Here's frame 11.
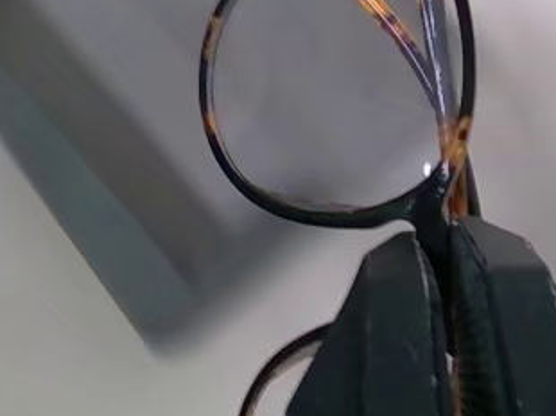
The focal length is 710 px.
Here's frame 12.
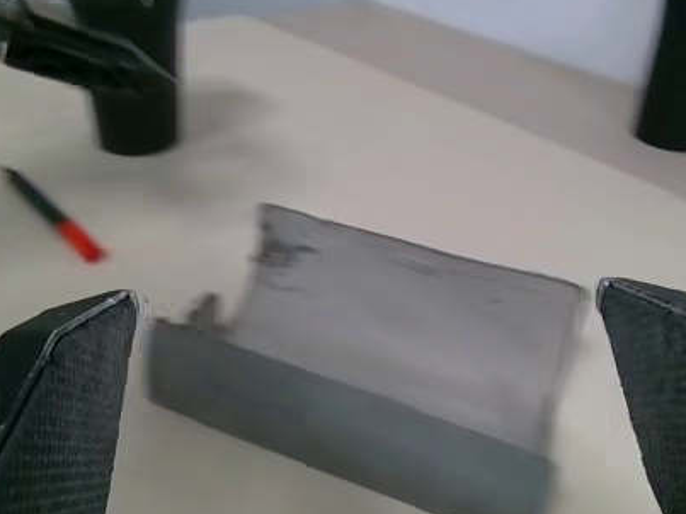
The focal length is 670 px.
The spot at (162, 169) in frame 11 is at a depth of 21cm.
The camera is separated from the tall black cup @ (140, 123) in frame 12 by 44cm.
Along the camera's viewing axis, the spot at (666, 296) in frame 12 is 9cm out.
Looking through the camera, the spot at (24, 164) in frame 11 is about 22cm away.
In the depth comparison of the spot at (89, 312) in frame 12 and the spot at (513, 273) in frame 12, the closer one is the spot at (89, 312) in frame 12.
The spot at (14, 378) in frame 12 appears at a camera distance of 6cm.
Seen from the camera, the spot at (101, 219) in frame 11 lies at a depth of 21cm.
